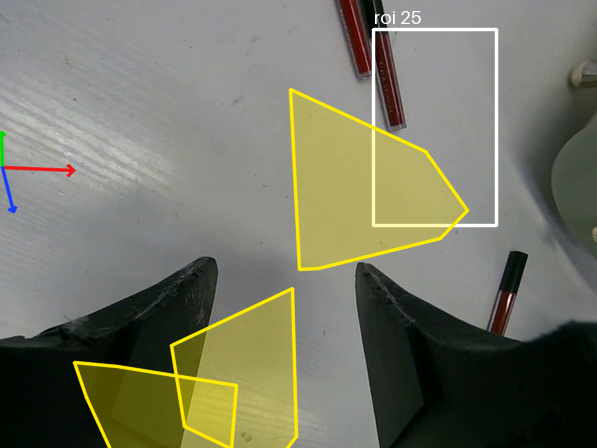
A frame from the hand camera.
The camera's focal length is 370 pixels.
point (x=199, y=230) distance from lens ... 0.212m.
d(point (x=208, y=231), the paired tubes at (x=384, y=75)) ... 0.159m.
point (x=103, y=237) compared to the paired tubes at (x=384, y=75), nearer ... Point (x=103, y=237).
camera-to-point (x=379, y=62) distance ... 0.251m.
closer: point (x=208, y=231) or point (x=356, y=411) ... Point (x=208, y=231).
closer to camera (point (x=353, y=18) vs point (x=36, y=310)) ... Point (x=36, y=310).
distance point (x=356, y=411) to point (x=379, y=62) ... 0.251m.
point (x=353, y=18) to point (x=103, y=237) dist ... 0.204m.
